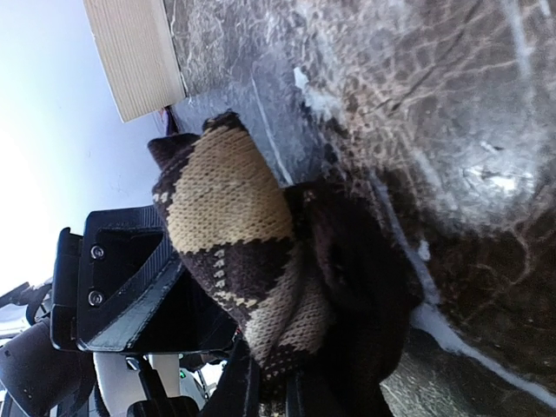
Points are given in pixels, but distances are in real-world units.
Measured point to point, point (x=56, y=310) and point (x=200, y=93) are 147mm apart.
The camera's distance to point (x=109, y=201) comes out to 697mm.
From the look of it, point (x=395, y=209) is 64mm from the camera.
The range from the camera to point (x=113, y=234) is 123mm.
